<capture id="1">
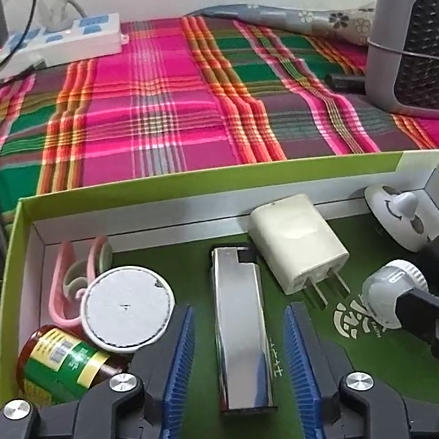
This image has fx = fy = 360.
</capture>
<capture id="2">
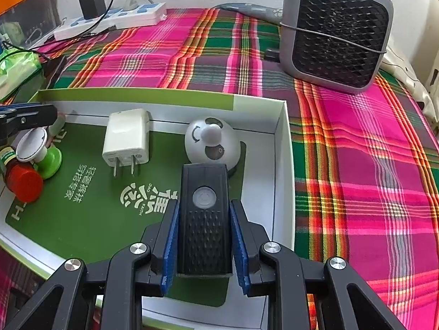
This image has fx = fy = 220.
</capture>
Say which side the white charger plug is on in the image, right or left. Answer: left
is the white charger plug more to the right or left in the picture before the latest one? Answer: right
